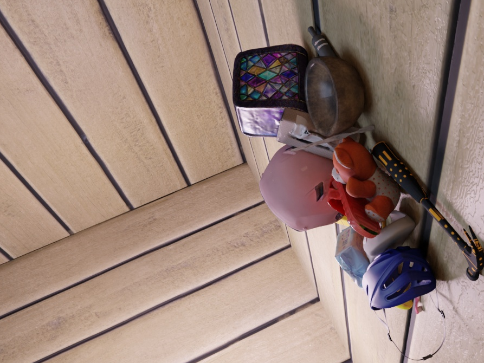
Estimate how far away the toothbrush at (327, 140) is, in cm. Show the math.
Edge pixels: (289, 152), (374, 127)
Actual size parallel to the image plane ≈ 18.0 cm
Size in the image = sqrt((374 - 289)^2 + (152 - 127)^2) = 89 px
Focal length ≈ 500 px
Distance = focal length * actual size / size in the image = 500 * 18.0 / 89 = 101.1 cm
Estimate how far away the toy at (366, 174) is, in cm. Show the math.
Edge pixels: (335, 146), (393, 210)
Actual size parallel to the image plane ≈ 17.6 cm
Size in the image = sqrt((393 - 335)^2 + (210 - 146)^2) = 86 px
Distance = focal length * actual size / size in the image = 500 * 17.6 / 86 = 102.3 cm
